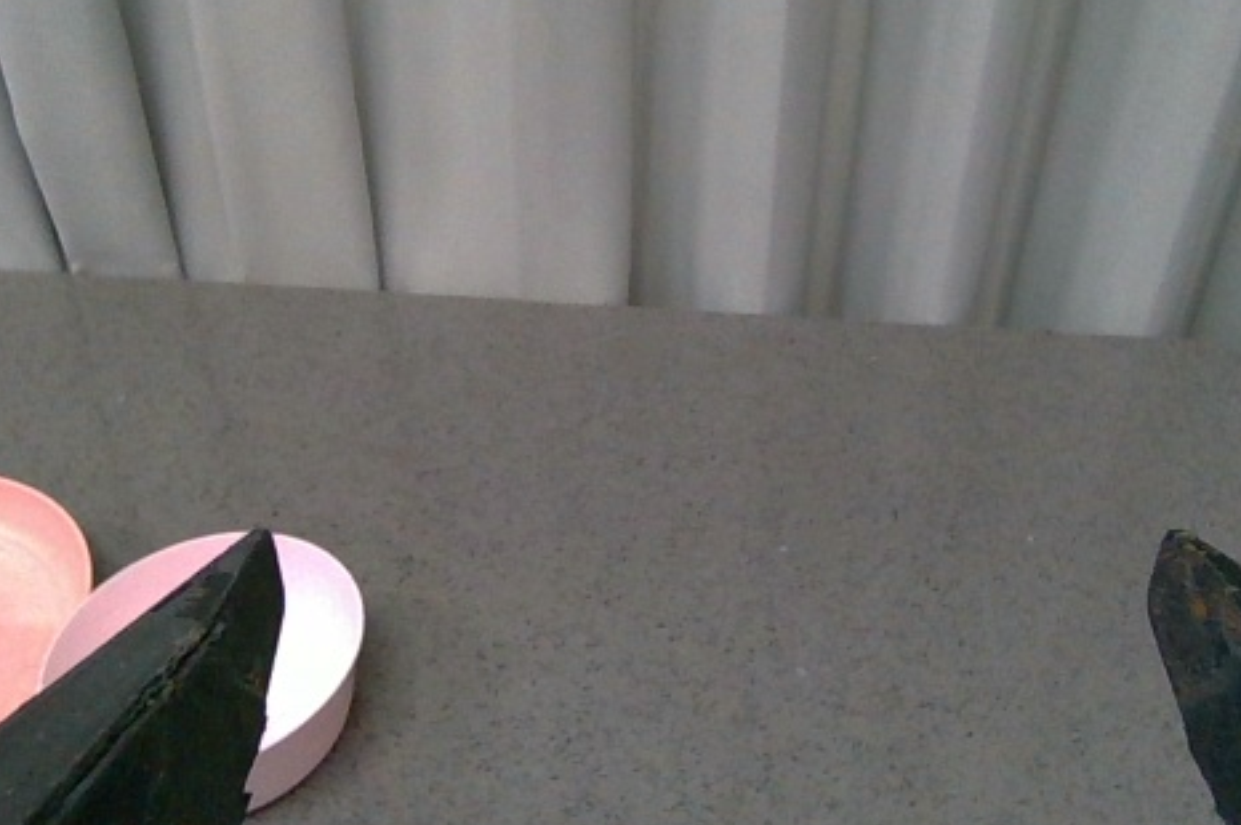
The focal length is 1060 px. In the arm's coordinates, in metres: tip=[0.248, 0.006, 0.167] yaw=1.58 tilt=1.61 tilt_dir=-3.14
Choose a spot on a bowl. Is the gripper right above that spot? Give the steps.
Bowl: at (315, 711)
Where the gripper would land: below the image
Gap right in the image ~ -0.115 m
Gap up in the image ~ 0.189 m
Image right, in the arm's axes = (cos(yaw), sin(yaw)) = (cos(1.58), sin(1.58)) = (-0.009, 1.000)
Image up, in the arm's axes = (-sin(yaw), cos(yaw)) = (-1.000, -0.009)
Move = gap right * image right + gap up * image up = -0.115 * (-0.009, 1.000) + 0.189 * (-1.000, -0.009) = (-0.188, -0.117) m
New position = tip + move = (0.248, 0.006) + (-0.188, -0.117) = (0.060, -0.111) m
Distance to move = sqrt((-0.188)**2 + (-0.117)**2) = 0.221 m
Lined up (within 0.02 m)? 0.221 >= 0.02, so no
